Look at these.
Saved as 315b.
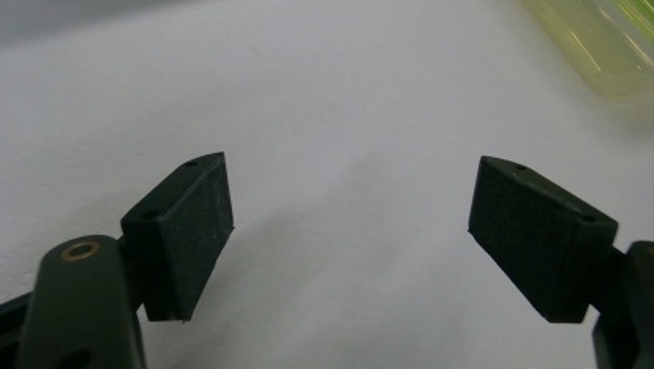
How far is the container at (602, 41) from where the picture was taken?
approximately 27.2 cm
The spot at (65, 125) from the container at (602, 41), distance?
approximately 36.4 cm
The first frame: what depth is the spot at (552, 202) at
approximately 7.9 cm
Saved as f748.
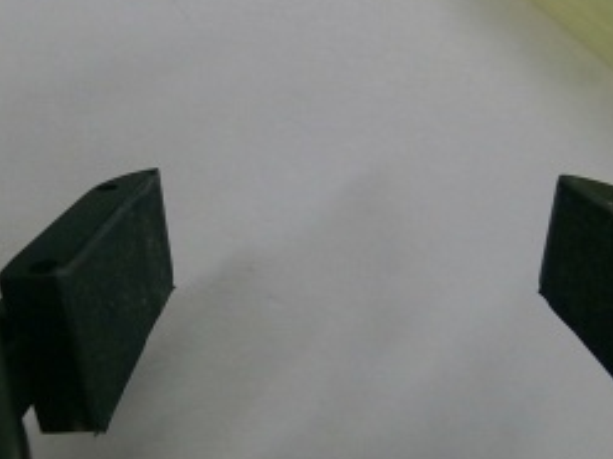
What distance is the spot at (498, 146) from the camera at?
approximately 18.1 cm
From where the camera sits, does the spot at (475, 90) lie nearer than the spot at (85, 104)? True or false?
false
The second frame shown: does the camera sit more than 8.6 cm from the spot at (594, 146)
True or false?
true
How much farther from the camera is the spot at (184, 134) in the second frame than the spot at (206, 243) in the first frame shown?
6.3 cm
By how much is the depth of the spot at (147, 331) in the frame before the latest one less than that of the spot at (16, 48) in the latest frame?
4.0 cm
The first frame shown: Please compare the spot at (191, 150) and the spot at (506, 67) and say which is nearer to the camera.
the spot at (191, 150)
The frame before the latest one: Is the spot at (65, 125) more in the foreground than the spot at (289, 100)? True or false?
true
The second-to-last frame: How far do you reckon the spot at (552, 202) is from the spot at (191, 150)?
approximately 12.5 cm
